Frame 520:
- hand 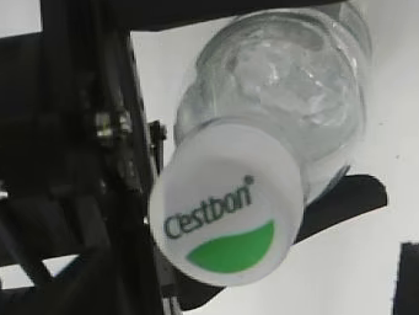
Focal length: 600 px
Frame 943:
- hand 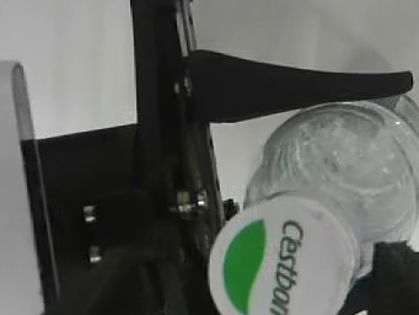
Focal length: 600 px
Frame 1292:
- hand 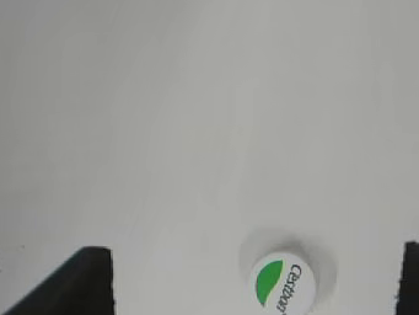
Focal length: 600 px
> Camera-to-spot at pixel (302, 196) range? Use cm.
About 27.0 cm
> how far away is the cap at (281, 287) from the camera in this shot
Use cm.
About 25.5 cm
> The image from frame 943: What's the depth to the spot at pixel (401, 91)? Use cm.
About 19.5 cm
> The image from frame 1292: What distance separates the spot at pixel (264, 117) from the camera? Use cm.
About 27.7 cm
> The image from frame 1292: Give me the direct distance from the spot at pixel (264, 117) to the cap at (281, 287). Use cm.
About 7.7 cm
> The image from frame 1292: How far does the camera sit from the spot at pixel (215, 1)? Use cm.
About 28.6 cm
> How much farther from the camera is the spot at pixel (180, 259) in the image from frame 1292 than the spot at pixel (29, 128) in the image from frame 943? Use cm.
13.7 cm
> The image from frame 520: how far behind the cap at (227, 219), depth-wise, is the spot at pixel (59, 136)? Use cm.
About 3.9 cm
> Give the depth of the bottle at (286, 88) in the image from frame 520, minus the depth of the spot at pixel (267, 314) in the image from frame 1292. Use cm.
-8.6 cm
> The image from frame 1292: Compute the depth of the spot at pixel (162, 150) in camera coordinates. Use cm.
About 28.5 cm
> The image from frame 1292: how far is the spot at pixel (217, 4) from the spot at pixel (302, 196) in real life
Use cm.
About 9.9 cm
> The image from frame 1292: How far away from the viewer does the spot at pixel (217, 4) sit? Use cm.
About 28.6 cm
